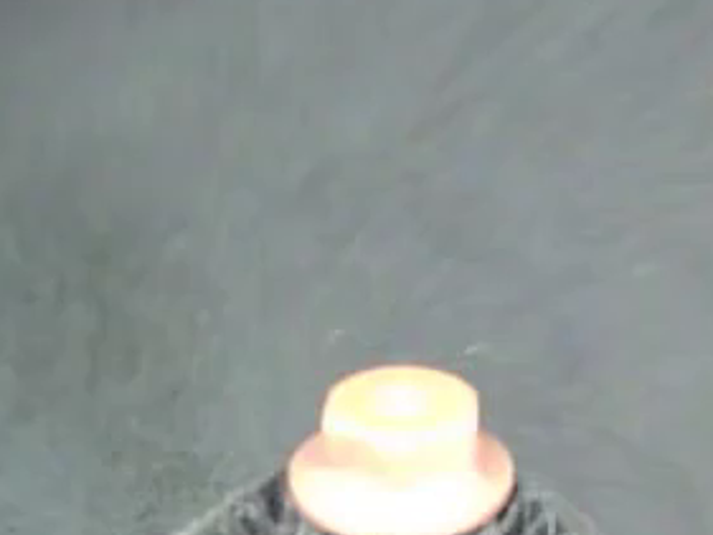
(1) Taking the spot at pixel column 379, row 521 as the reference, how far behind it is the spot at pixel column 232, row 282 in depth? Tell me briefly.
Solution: Looks like 60mm.
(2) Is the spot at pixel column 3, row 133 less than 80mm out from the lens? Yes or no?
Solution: no
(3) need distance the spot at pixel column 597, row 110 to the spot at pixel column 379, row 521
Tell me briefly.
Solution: ~79mm
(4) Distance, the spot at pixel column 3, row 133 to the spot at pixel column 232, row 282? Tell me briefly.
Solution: Best guess: 38mm.
